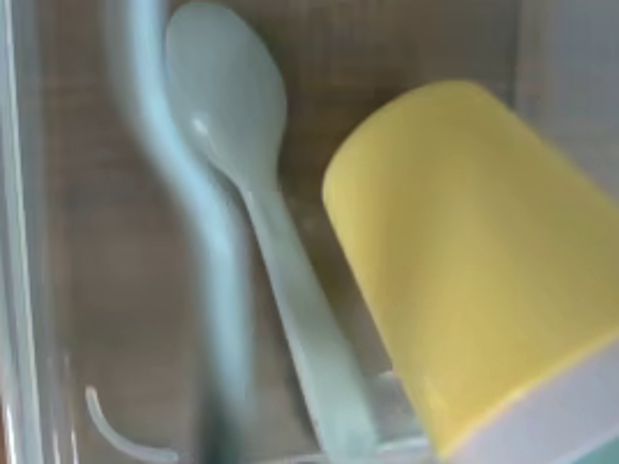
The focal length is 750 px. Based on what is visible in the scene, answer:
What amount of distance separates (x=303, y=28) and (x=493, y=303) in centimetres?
11.1

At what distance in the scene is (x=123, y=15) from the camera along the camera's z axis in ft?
0.712

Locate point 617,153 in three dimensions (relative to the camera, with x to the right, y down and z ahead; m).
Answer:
(0.113, -0.029, 0.286)

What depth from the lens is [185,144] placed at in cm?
22.9

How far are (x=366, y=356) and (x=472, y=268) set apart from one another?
0.302 feet

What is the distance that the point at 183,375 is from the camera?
0.793ft

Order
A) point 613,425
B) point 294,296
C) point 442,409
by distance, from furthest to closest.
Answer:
point 294,296 → point 442,409 → point 613,425

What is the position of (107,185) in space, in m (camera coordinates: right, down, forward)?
(-0.062, -0.014, 0.223)

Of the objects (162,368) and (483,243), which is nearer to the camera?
(483,243)

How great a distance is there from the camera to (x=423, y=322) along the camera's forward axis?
0.185m

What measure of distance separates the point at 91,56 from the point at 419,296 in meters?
0.116

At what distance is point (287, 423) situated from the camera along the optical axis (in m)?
0.257

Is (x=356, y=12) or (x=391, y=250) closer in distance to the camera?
(x=391, y=250)

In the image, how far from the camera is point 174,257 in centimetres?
23.4

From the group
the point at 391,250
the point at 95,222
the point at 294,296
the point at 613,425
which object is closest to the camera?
the point at 613,425

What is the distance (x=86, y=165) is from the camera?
0.220 m

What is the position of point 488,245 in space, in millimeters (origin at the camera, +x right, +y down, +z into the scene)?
(41, 3, 180)

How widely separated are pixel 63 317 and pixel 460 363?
121mm

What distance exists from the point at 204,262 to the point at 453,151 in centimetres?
8.6

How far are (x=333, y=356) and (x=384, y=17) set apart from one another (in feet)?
0.373

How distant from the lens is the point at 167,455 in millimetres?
245

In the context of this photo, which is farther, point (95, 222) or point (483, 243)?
point (95, 222)

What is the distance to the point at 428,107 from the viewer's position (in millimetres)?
209
